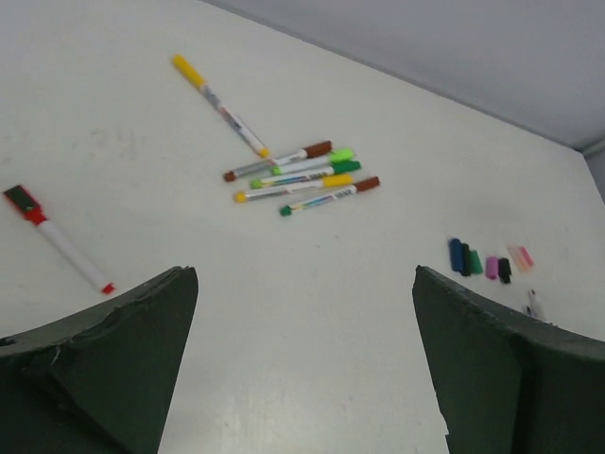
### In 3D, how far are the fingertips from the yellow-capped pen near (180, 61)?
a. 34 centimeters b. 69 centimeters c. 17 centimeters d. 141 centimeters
a

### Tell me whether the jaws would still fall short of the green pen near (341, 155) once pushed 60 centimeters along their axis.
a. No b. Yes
a

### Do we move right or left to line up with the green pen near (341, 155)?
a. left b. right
b

